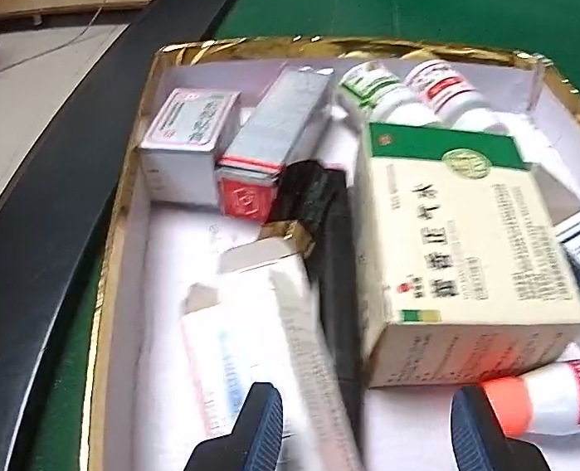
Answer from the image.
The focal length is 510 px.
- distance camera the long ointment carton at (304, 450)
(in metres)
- approximately 0.131 metres
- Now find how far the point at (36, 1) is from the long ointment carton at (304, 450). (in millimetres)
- approximately 2374 millimetres
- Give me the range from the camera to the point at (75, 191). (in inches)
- approximately 9.2 inches
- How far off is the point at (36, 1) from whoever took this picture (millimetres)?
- approximately 1900 millimetres
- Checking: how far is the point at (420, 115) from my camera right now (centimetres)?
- approximately 24.0 centimetres
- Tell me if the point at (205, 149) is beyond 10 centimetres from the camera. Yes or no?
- yes
